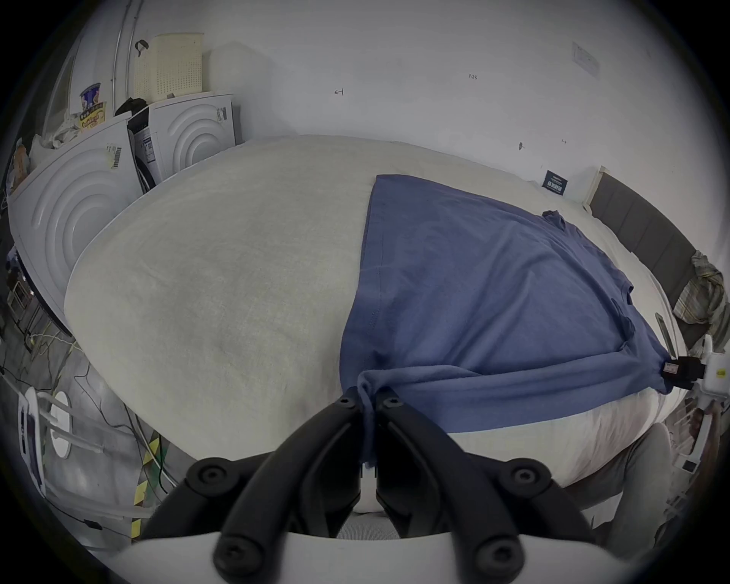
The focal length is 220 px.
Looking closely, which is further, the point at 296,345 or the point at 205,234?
the point at 205,234

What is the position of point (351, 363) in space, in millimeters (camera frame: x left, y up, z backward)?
(10, -52, -152)

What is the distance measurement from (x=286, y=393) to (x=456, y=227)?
29.7cm

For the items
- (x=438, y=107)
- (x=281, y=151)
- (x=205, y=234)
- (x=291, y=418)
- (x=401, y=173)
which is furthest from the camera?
(x=438, y=107)

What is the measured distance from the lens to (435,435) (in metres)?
0.064

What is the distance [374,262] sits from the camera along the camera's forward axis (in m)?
0.229

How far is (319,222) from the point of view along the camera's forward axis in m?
0.277

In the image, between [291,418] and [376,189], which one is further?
[376,189]

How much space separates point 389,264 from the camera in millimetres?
228

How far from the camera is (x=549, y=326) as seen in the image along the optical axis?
186 mm

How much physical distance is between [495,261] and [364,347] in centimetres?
20.9

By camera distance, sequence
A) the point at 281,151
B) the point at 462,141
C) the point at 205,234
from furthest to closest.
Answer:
1. the point at 462,141
2. the point at 281,151
3. the point at 205,234

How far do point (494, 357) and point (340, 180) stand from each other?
392 millimetres

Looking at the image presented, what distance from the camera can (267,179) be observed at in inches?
15.18

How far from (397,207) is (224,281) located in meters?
0.260

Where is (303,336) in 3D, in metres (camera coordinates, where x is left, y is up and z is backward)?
(0.049, -0.035, -0.166)

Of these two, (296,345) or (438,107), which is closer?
(296,345)

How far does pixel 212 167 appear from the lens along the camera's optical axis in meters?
0.485

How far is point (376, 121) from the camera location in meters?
0.883

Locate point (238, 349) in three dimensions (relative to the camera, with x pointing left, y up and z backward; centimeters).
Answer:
(10.2, -4.6, -15.1)

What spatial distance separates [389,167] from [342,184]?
0.185 meters

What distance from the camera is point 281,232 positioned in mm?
258

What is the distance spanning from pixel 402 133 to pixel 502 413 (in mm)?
1199
